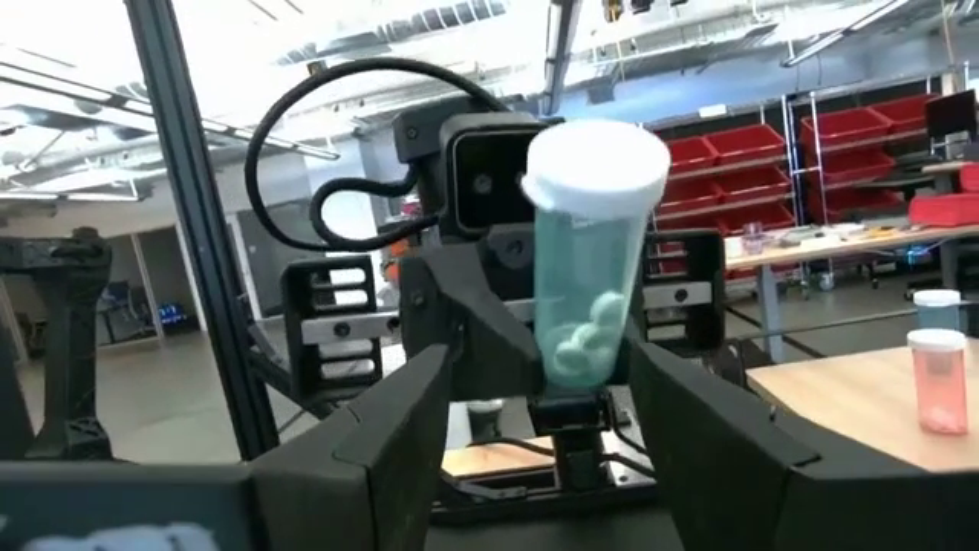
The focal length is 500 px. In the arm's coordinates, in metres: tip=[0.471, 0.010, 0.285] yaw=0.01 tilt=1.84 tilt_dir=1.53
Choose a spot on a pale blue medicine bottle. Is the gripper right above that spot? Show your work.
Pale blue medicine bottle: at (592, 182)
Going straight down, the gripper lands at: (539, 361)
Error right in the image ≈ 0.015 m
Error up in the image ≈ -0.018 m, ignoring height (the point only appears above the landing spot because of the viewpoint)
Image right, in the arm's axes = (cos(yaw), sin(yaw)) = (cos(0.01), sin(0.01)) = (1.000, 0.010)
Image up, in the arm's axes = (-sin(yaw), cos(yaw)) = (-0.010, 1.000)
Move = error right × image right + error up × image up = 0.015 × (1.000, 0.010) + (-0.018) × (-0.010, 1.000) = (0.015, -0.018) m
Target = tip + move = (0.471, 0.010) + (0.015, -0.018) = (0.486, -0.008) m
Length of the move = √(0.015² + (-0.018)²) = 0.023 m
Lined up (within 0.02 m)? 0.023 ≥ 0.02, so no
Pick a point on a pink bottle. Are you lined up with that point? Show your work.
Pink bottle: at (936, 345)
Going straight down, the gripper lands at: (539, 361)
Error right in the image ≈ 0.250 m
Error up in the image ≈ 0.188 m
Image right, in the arm's axes = (cos(yaw), sin(yaw)) = (cos(0.01), sin(0.01)) = (1.000, 0.010)
Image up, in the arm's axes = (-sin(yaw), cos(yaw)) = (-0.010, 1.000)
Move = error right × image right + error up × image up = 0.250 × (1.000, 0.010) + 0.188 × (-0.010, 1.000) = (0.248, 0.191) m
Target = tip + move = (0.471, 0.010) + (0.248, 0.191) = (0.719, 0.201) m
Length of the move = √(0.248² + 0.191²) = 0.313 m
Lined up (within 0.02 m)? 0.313 ≥ 0.02, so no
